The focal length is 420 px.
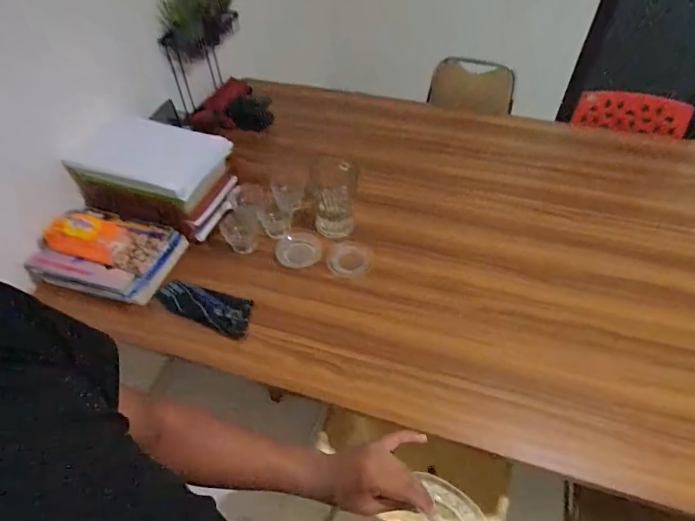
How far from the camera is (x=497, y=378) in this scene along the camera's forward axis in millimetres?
922

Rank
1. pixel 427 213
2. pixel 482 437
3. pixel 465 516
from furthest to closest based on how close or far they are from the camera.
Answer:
pixel 427 213, pixel 482 437, pixel 465 516

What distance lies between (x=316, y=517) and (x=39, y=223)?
1.334m

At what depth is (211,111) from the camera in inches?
68.24

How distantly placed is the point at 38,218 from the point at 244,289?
2.212 ft

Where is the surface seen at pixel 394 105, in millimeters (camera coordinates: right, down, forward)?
(202, -666, 1820)

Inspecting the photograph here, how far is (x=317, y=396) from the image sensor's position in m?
0.901

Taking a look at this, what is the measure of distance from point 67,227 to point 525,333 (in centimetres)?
115.0

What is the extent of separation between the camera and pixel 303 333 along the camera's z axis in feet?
3.307

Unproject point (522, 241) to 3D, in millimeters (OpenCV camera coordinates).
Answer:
(538, -59, 1301)

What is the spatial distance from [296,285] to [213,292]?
21.2 centimetres

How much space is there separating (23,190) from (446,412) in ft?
4.399

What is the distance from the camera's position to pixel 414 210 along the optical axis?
1358mm

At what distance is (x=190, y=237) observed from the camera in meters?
1.192

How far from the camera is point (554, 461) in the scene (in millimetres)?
811

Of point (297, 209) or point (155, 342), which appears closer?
point (155, 342)

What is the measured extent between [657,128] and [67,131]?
2193 mm

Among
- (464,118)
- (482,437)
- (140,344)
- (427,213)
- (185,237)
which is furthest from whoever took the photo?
(464,118)

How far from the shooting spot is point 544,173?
157.5 cm

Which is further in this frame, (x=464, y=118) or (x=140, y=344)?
(x=464, y=118)

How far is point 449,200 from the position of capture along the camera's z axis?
1415 mm

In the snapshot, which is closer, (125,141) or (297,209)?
(297,209)

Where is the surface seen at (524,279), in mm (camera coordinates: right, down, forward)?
(482, 52, 1154)
